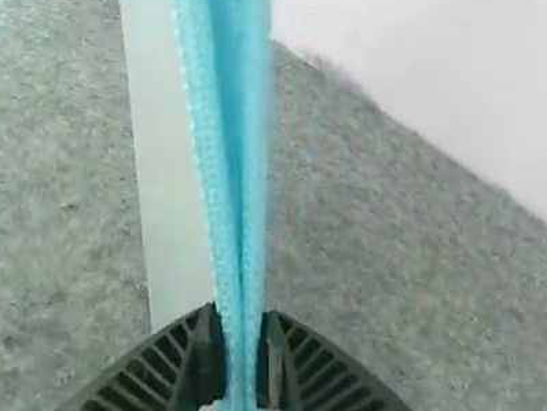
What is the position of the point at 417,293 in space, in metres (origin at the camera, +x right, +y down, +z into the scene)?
(0.081, 0.049, 0.346)

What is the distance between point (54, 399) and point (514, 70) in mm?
327

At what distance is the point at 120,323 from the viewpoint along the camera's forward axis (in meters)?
0.286

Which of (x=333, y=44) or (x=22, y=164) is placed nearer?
(x=22, y=164)

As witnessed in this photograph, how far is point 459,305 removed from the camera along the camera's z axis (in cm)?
35.0

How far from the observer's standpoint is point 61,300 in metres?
0.286

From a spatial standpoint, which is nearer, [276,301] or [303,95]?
[276,301]

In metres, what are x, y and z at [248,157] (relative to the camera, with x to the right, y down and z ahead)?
(-0.005, -0.010, 0.132)

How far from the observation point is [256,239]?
0.133 m

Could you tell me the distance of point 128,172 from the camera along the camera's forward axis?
337 mm

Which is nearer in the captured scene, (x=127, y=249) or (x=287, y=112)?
(x=127, y=249)

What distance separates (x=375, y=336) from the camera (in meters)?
0.321

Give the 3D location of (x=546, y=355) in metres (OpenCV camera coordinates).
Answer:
(0.154, 0.085, 0.349)

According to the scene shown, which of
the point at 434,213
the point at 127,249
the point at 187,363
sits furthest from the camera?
the point at 434,213

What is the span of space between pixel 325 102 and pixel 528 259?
0.166m

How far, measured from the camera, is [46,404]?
258 millimetres

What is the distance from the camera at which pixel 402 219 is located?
1.232ft

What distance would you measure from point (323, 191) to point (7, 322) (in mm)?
184

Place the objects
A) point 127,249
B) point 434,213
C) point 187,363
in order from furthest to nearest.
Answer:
point 434,213
point 127,249
point 187,363

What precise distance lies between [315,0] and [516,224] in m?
0.205

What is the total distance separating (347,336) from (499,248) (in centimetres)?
13.3

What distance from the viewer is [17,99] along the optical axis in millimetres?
346
